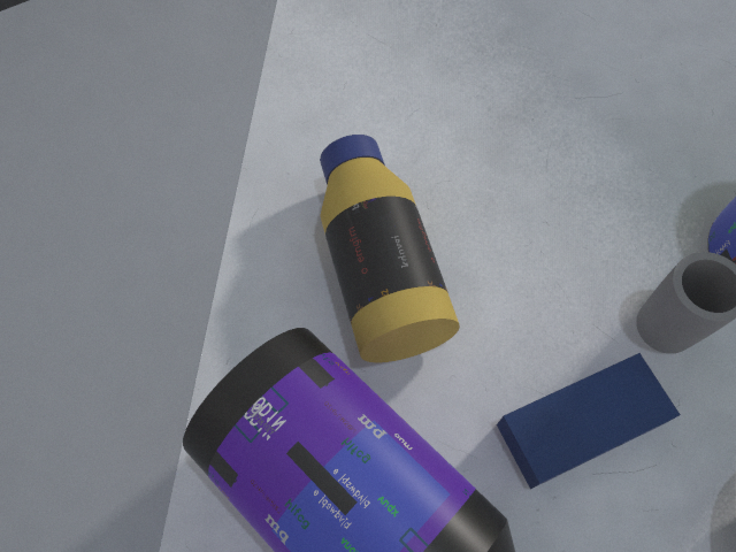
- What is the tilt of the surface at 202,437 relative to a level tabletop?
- 48°
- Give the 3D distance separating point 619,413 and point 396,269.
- 0.112 m
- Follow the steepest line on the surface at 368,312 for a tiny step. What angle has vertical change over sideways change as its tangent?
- 44°
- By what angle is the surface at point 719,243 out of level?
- 90°
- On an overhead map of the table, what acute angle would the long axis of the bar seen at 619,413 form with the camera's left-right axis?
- 24°
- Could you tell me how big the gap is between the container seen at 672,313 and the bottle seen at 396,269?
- 0.086 m
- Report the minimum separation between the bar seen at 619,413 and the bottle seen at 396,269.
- 0.041 m
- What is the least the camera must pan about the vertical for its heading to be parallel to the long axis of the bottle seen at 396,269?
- 15°
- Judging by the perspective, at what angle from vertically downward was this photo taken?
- 25°
